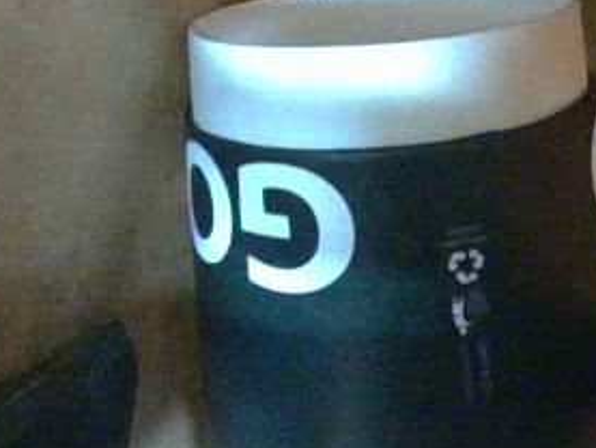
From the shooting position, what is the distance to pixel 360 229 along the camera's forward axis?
0.373 ft

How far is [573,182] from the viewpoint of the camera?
120 millimetres

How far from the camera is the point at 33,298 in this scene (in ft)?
0.449

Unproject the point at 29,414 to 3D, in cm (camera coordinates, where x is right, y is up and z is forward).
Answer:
(-3.0, -2.2, 11.0)

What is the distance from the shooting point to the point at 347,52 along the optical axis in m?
0.110

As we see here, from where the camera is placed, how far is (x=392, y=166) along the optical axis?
11.1 cm

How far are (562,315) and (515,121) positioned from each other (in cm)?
2.7

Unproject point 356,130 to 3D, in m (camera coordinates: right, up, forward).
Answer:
(0.007, 0.011, 0.111)

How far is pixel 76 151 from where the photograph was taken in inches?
5.27

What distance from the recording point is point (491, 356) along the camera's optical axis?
11.8 centimetres

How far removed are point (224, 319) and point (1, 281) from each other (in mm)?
32

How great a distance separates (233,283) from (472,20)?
4.6 cm

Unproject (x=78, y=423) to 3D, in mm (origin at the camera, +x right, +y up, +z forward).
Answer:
(-28, -26, 124)

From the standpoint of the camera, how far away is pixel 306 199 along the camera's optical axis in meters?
0.115

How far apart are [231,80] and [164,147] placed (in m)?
0.028

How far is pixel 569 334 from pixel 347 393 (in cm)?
3.1

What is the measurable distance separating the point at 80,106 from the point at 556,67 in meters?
0.065

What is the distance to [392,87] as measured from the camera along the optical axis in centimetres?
11.0
